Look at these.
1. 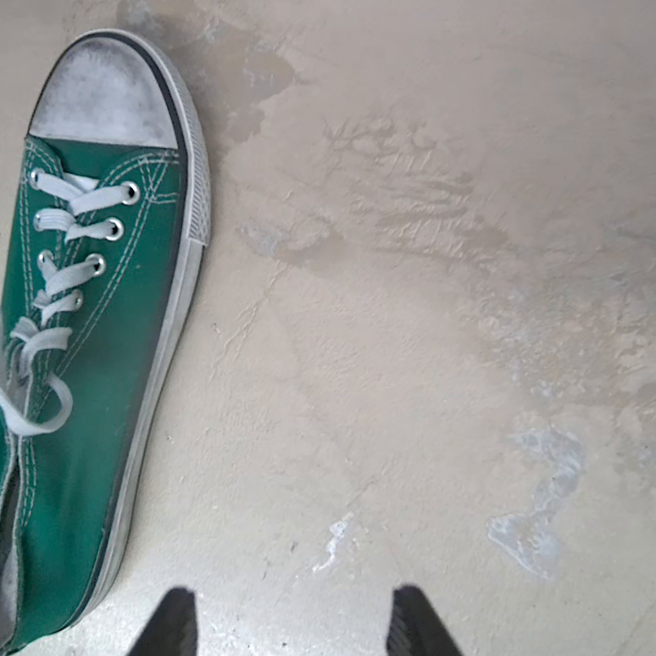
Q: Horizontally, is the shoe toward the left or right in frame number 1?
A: Left.
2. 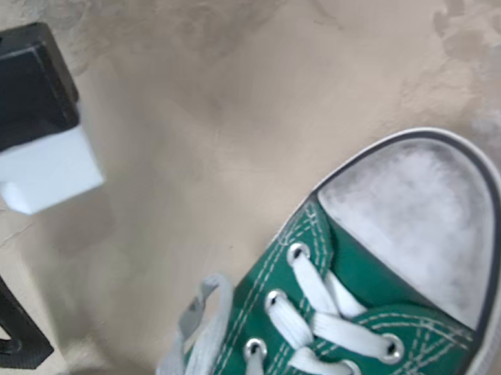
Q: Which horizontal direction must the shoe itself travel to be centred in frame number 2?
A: Left.
